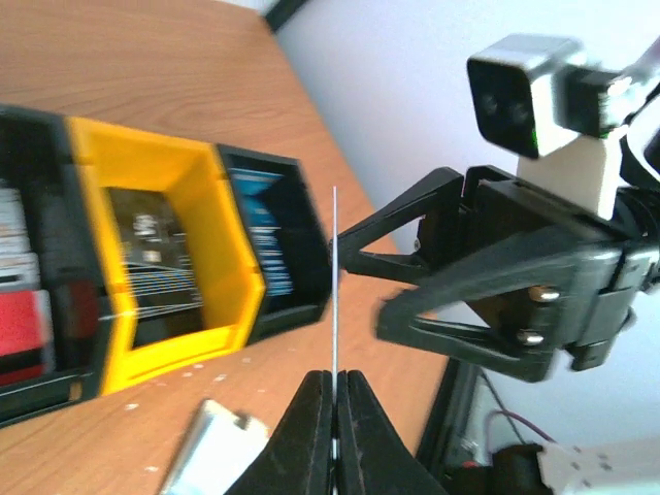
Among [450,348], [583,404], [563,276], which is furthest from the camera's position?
[583,404]

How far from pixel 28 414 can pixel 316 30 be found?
0.720m

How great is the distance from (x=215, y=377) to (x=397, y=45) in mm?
601

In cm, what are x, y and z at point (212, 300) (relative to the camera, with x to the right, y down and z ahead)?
(-10.1, 4.6, 35.7)

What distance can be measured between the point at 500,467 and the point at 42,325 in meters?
0.513

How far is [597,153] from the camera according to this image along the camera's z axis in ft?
0.515

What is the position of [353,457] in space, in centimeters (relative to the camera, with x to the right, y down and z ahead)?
(0.4, 3.2, 6.1)

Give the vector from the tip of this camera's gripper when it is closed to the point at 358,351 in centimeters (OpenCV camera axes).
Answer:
(4.1, 10.1, 44.1)

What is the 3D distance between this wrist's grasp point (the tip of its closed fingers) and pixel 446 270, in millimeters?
81

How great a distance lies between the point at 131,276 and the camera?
1.033 feet

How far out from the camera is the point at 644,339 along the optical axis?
0.665m

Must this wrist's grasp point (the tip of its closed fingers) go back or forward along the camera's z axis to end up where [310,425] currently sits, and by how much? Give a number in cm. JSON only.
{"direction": "back", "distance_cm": 2.7}

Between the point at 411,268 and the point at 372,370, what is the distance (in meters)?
0.354

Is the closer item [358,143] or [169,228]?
[169,228]

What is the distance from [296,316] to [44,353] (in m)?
0.214

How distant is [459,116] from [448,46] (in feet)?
0.361

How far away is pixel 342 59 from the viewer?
72.6 centimetres

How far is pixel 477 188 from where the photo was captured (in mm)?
197

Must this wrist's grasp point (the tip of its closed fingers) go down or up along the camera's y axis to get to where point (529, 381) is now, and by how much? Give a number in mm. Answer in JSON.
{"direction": "down", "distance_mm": 23}

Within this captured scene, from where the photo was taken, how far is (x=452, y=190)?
0.210 metres

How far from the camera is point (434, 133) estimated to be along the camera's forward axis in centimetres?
70.1

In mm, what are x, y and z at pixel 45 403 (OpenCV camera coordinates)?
(-162, 90, 231)

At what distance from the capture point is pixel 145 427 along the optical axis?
299mm

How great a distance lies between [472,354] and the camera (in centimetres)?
17.0

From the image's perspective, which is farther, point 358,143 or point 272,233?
point 358,143

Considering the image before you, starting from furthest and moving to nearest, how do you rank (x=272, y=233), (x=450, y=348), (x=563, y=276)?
(x=272, y=233), (x=450, y=348), (x=563, y=276)

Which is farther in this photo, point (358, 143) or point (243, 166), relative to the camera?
point (358, 143)
